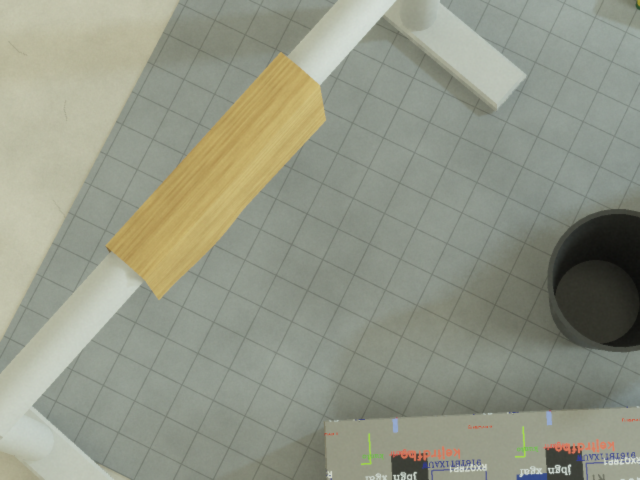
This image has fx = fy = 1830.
Operator: For this image, determine the depth of the cup located at (598, 281). [cm] Roughly is fine. Number only.
Robot: 117
Operator: Depth reading at the spot at (519, 200) in cm? Roughly is fine. Number only.
Robot: 118
Operator: Depth to the spot at (484, 475), please. [cm] Roughly is fine. Number only.
Robot: 110
Operator: From the spot at (26, 456), how far is the cup located at (598, 281) in cm? Roughly is fine. Number only.
Robot: 38
Operator: Please report the distance between the lens and the spot at (153, 348). [cm] Roughly is fine. Number only.
Robot: 117
Operator: The spot at (593, 454) from the spot at (153, 348), distance in cm? Roughly is fine. Number only.
Robot: 28
